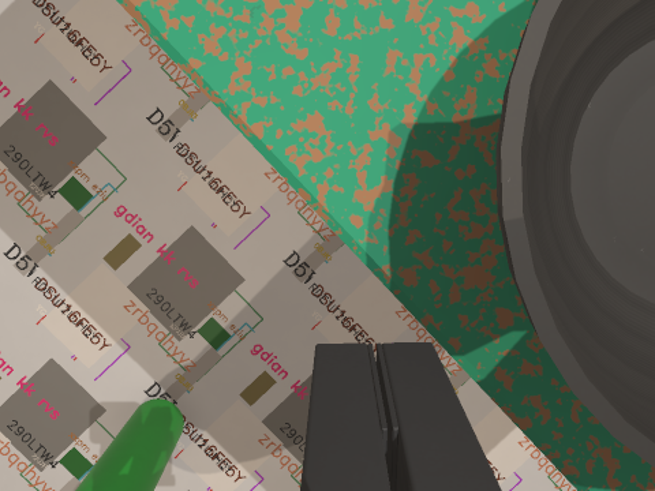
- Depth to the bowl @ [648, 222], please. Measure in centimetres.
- 12.7 cm
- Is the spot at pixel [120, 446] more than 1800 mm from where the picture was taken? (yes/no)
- no
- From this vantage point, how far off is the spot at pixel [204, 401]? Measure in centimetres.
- 107.5 cm
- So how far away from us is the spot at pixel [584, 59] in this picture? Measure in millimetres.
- 118 mm
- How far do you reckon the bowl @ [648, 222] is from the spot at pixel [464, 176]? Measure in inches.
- 1.6 in
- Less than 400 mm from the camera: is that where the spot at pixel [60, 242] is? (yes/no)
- no
